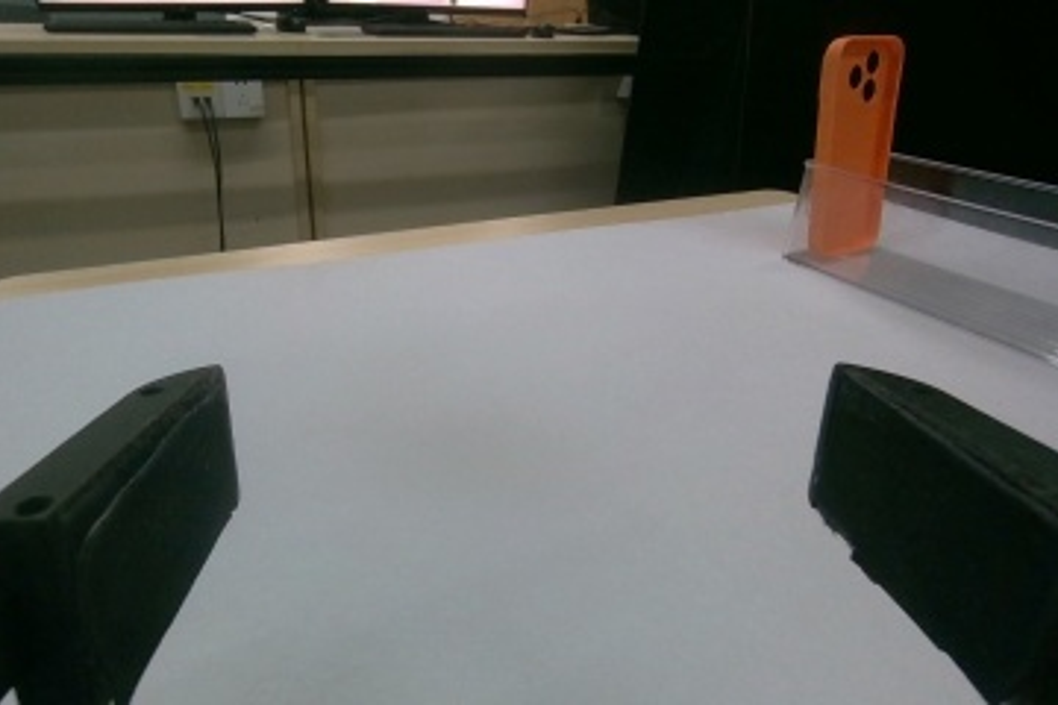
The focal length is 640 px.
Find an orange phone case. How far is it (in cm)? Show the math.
Position in the image: (862, 63)
Endpoints: (836, 252), (866, 37)
Span in pixels = sqrt((866 - 836)^2 + (252 - 37)^2) = 217 px
Physical span ≈ 15.1 cm
Distance = focal length * physical span / span in pixels = 640 * 15.1 / 217 = 44.5 cm
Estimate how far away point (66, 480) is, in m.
0.063
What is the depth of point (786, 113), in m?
1.332
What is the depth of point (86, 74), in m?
1.150
